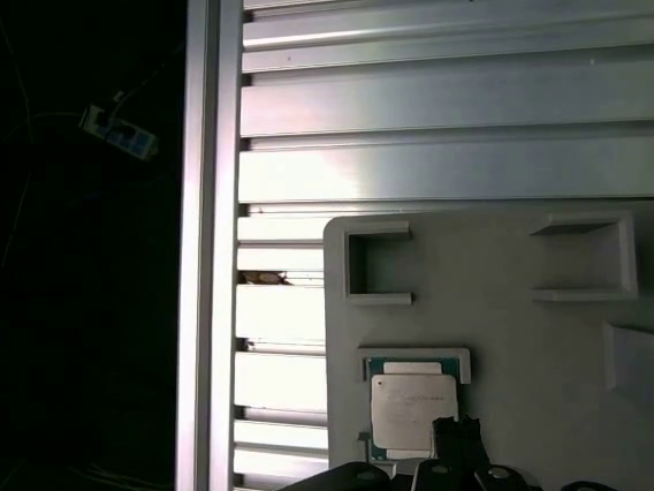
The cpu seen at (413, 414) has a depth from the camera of 221 mm.
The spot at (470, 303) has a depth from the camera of 233 mm.
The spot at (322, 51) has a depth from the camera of 267 mm.
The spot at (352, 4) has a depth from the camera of 266 mm.
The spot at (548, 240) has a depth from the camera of 228 mm.
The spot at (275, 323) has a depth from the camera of 259 mm.
